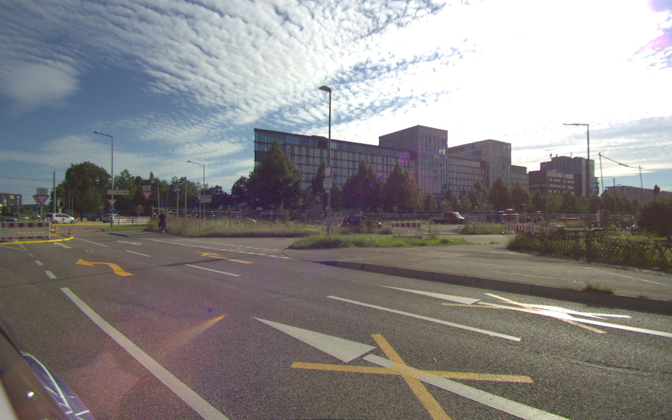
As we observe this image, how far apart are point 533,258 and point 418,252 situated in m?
3.84

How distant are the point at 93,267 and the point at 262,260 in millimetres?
4657

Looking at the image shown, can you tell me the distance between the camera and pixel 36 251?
1447 cm

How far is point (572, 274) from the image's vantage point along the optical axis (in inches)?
294

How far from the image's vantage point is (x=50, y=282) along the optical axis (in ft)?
24.5

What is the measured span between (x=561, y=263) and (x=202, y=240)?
798 inches

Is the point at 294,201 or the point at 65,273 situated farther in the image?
the point at 294,201

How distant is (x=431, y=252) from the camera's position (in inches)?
513

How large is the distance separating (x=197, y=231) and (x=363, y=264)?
19666 mm

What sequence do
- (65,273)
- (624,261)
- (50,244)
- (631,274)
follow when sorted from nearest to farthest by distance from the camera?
(631,274) → (65,273) → (624,261) → (50,244)

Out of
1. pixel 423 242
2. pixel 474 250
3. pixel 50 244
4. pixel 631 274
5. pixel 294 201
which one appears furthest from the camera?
pixel 294 201

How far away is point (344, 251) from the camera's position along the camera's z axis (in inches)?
541

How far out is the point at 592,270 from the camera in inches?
324

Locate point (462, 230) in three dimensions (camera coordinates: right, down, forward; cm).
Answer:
(1405, 227, 3711)

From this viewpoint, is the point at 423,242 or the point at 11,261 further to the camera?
the point at 423,242

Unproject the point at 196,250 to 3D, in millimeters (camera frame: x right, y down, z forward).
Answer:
(-5917, 1789, 15401)

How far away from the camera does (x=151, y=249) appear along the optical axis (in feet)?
52.7

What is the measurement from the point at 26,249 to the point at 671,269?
75.0 feet

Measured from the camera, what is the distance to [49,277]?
8226 millimetres

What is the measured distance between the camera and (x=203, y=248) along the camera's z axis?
17145 mm

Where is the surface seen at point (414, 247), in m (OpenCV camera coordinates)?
(3.83, 1.74, 16.01)

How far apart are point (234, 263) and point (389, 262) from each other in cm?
457

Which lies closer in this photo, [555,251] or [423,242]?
[555,251]
